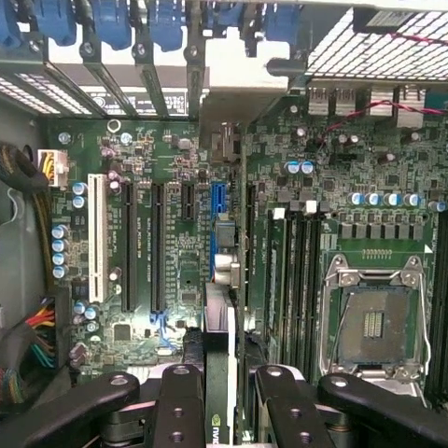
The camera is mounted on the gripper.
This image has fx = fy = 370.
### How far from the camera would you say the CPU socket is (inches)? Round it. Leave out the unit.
11

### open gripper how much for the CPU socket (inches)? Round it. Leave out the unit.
3

